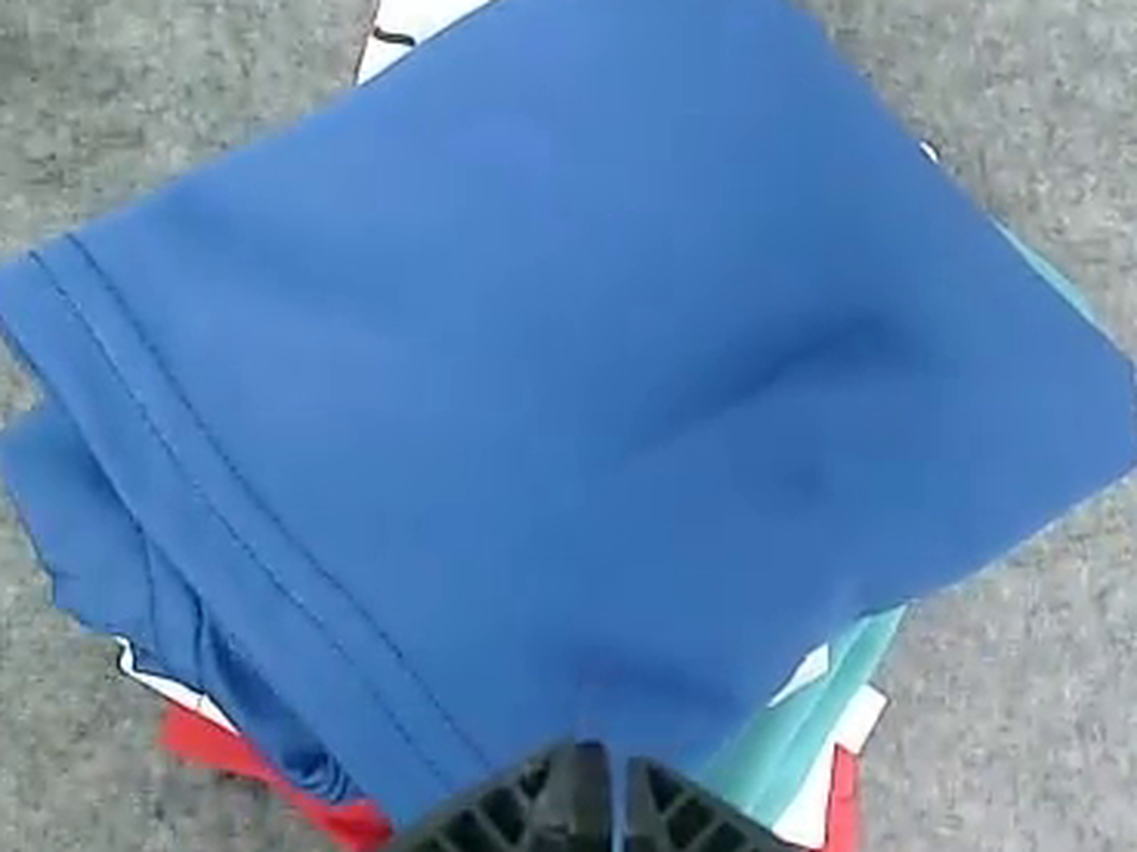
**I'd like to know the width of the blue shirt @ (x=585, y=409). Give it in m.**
0.172 m

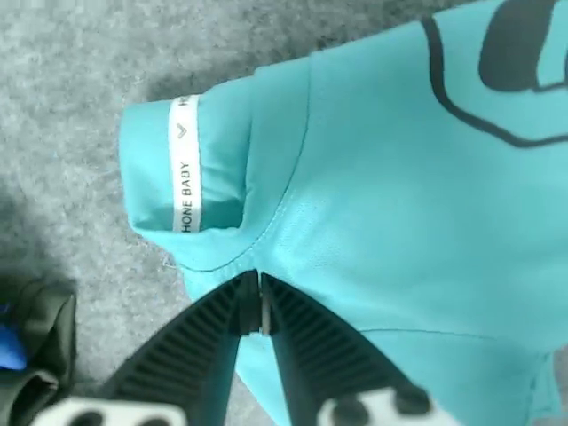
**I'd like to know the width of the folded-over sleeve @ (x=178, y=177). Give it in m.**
0.066 m

